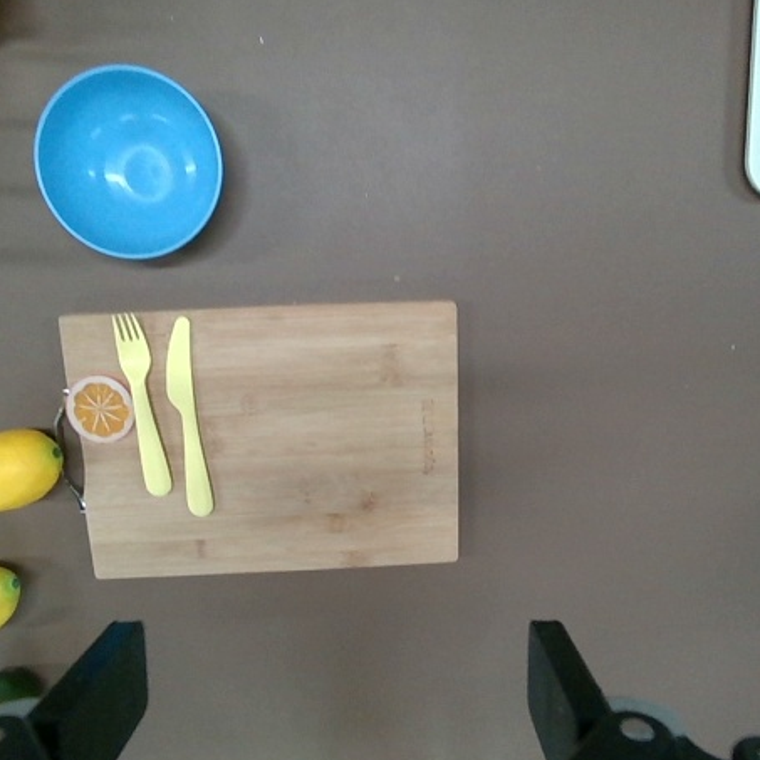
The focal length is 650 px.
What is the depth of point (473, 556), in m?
0.61
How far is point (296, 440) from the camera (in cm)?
56.8
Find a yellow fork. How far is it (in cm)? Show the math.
Position in the image: (141, 405)
Opposite edges: (126, 314), (162, 495)
Size in the image = √((162 − 126)² + (495 − 314)²) = 185 px
Actual size ≈ 15.9 cm
Depth = focal length × actual size ÷ size in the image = 650 × 15.9 ÷ 185 = 55.9 cm
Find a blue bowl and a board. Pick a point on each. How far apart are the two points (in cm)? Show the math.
Blue bowl: at (126, 163), depth ≈ 50.8 cm
Board: at (326, 435), depth ≈ 56.8 cm
Gap across the image ≈ 26.6 cm
Depth gap = 56.8 − 50.8 = 6.0 cm
Distance = √(gap across the image² + depth gap²) = √(26.6² + 6.0²) = 27.3 cm
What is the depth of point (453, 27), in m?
0.51
